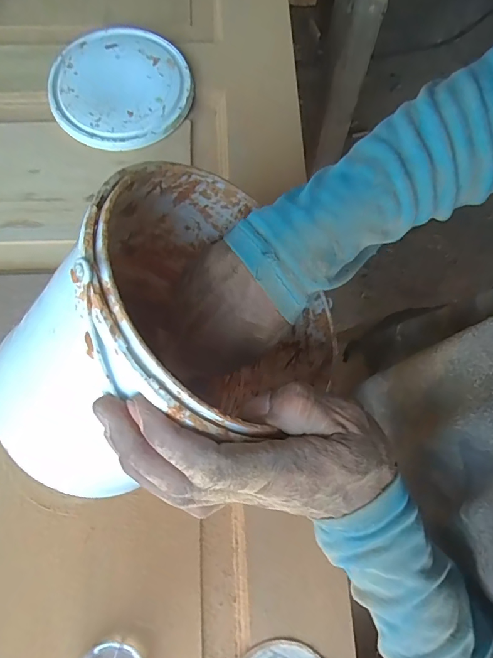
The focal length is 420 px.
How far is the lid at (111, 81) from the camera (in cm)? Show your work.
Opposite edges: (47, 89), (194, 89)
Actual size ≈ 18.3 cm
Size in the image = 194 − 47 = 147 px
Depth = focal length × actual size ÷ size in the image = 420 × 18.3 ÷ 147 = 52.3 cm
